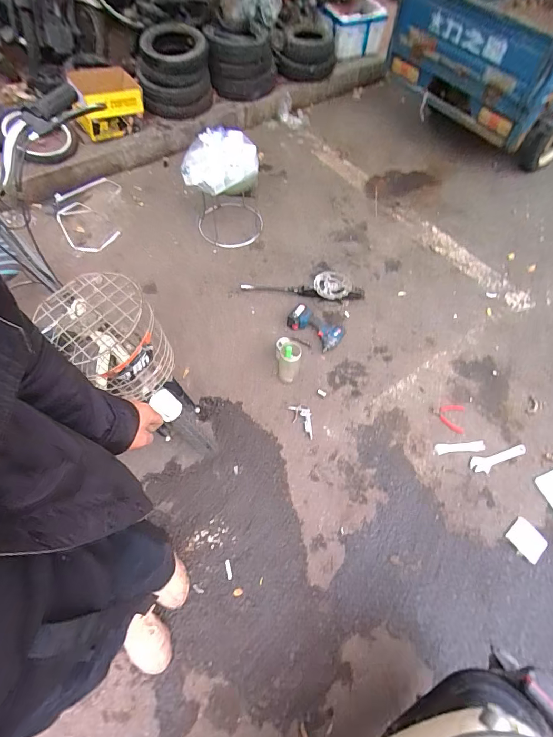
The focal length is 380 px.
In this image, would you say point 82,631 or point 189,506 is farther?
point 189,506

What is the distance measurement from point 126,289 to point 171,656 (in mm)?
1056

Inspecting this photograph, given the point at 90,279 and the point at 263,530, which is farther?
the point at 263,530

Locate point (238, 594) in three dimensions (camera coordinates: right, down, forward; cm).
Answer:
(-12.1, 72.6, 120.4)

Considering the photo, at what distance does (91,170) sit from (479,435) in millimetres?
2323

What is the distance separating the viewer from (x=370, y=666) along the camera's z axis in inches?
43.62

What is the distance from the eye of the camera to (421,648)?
113.5 centimetres

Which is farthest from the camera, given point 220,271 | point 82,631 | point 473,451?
point 220,271

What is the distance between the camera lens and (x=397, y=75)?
2153 millimetres

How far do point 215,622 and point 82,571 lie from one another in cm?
95.8

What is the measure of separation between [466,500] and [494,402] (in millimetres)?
448

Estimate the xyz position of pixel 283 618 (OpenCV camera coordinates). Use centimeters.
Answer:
(2.1, 78.5, 117.6)

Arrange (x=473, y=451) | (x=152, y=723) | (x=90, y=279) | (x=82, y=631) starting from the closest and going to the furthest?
(x=82, y=631) → (x=90, y=279) → (x=152, y=723) → (x=473, y=451)

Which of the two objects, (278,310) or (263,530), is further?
(278,310)

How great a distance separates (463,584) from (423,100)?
2.470m

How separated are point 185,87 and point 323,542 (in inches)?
91.47

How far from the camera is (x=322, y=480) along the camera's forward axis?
1387 mm

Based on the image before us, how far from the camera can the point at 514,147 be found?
1.873 meters

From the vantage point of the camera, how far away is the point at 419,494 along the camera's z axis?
137.2cm

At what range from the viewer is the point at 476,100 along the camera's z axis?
1.916 metres

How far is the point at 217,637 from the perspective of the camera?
45.03 inches

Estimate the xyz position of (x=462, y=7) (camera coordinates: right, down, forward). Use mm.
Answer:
(810, -1575, 1637)

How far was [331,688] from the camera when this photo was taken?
108.2cm
